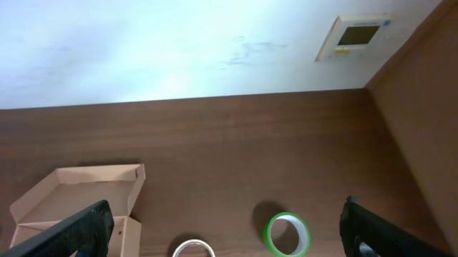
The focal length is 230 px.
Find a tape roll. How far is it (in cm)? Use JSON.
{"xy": [287, 216], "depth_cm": 50.3}
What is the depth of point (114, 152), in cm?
59.4
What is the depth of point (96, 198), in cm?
47.6
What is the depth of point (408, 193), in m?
0.586
